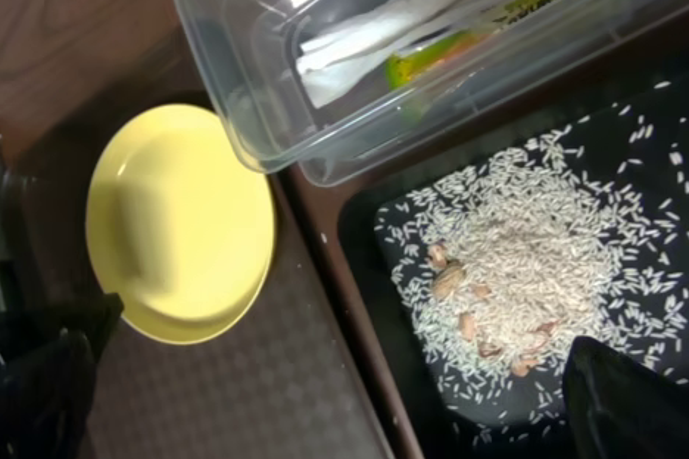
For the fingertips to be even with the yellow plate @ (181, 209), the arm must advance 10.8 in.
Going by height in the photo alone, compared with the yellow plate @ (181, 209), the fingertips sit lower.
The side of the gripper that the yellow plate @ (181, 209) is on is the left.
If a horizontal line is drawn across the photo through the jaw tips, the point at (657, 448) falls below it.
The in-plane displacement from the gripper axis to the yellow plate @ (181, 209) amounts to 4.5 in left and 3.7 in down.
